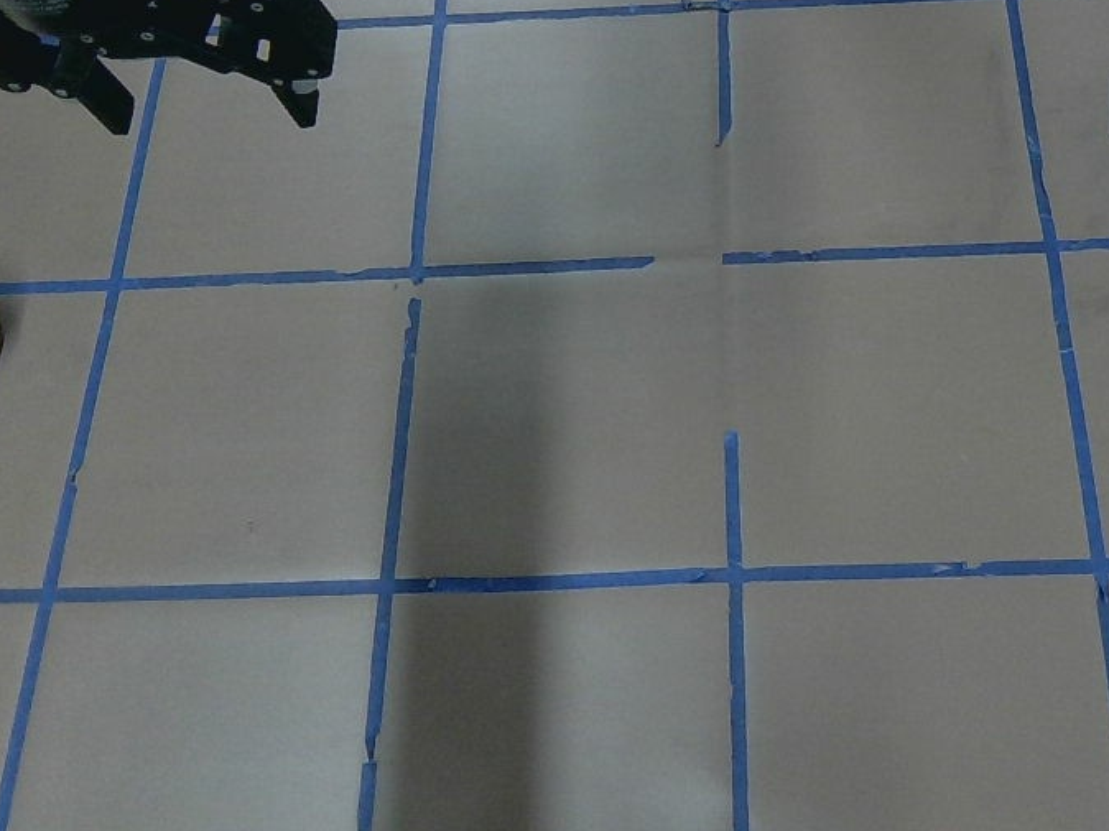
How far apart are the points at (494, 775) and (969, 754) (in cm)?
30.6
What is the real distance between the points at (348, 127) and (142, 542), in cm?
35.6
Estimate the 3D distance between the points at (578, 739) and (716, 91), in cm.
50.3
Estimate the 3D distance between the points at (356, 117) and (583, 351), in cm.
28.9
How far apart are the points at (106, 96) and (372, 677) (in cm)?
42.5
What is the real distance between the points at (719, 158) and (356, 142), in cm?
30.1
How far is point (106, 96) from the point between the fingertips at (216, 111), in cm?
4.8
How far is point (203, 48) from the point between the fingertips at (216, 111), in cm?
8.3
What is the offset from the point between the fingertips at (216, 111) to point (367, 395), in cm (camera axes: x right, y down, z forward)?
-1.4, 16.9, 29.9
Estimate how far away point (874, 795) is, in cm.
72.0
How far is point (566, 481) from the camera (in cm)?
81.8
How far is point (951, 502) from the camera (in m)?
0.80
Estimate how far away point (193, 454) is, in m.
0.84
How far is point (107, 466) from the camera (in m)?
0.84
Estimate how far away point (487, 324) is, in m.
0.87
